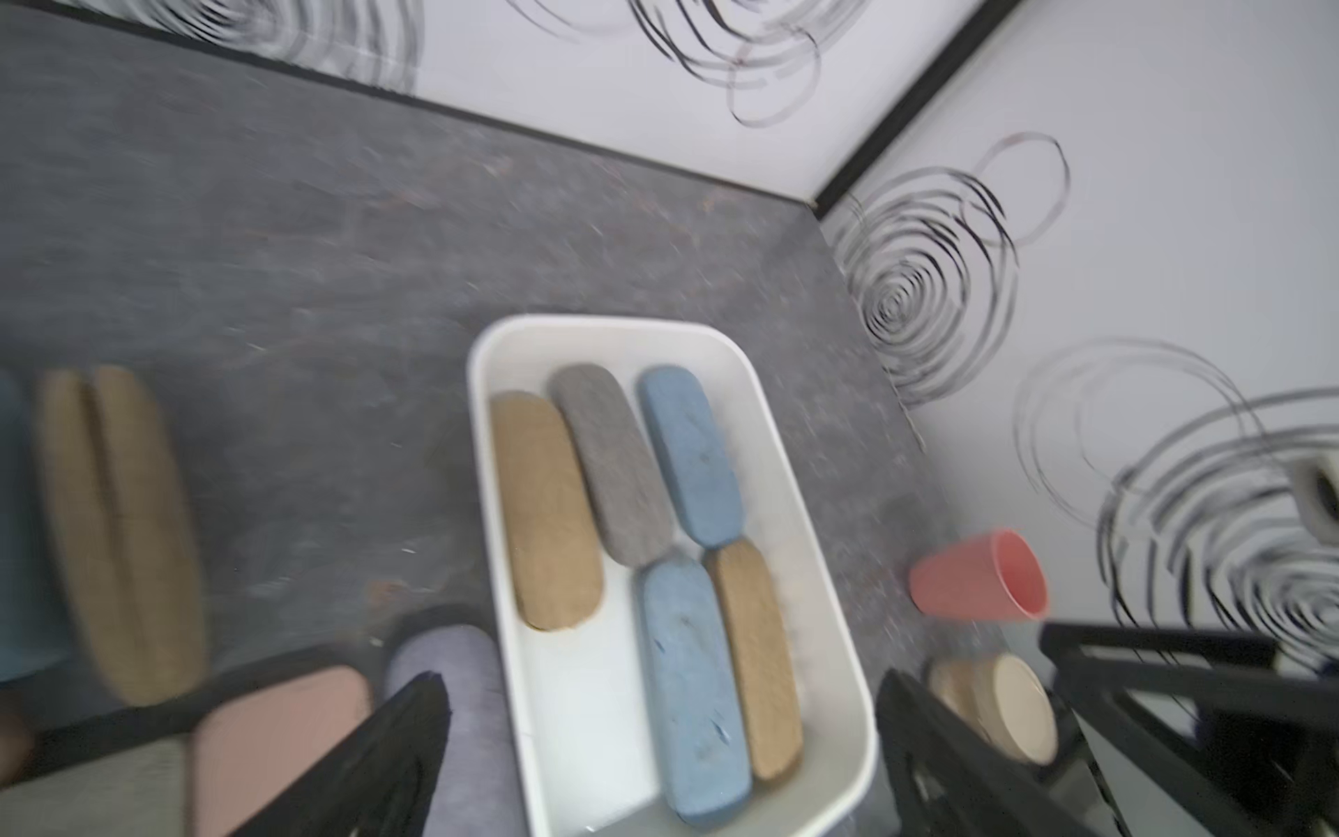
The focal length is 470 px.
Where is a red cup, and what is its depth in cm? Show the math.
Location: (978, 577)
Endpoints: (978, 536), (978, 621)
Size in the image = 621 - 536 = 85 px
Real size ≈ 7.9 cm
Depth = focal length × real size / size in the image = 470 × 7.9 / 85 = 43.7 cm
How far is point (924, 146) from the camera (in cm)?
67.7
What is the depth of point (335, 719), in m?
0.240
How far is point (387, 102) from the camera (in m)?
0.455
